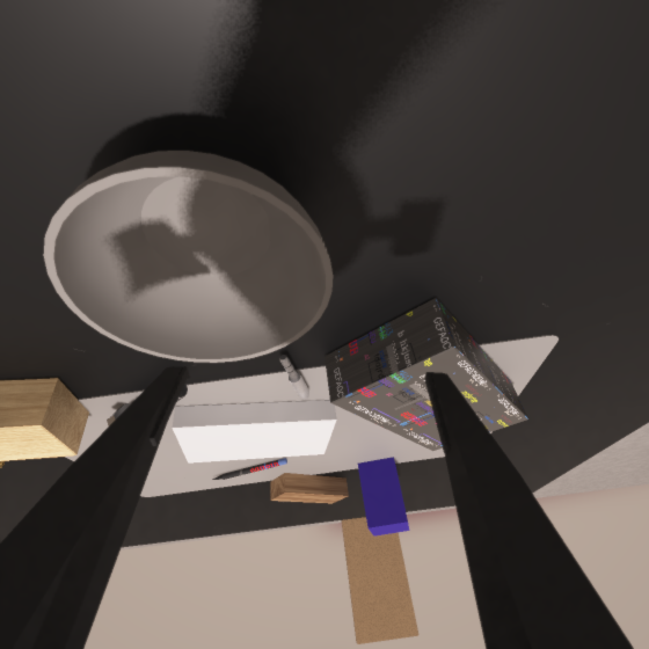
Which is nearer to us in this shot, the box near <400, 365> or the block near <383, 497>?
the box
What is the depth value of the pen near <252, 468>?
about 0.458 m
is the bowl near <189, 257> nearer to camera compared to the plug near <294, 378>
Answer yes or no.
yes
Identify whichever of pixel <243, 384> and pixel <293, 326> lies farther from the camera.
pixel <243, 384>
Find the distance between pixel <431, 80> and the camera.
about 0.143 m
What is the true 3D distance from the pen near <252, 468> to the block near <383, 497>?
about 0.165 m
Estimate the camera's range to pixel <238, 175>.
about 0.122 m
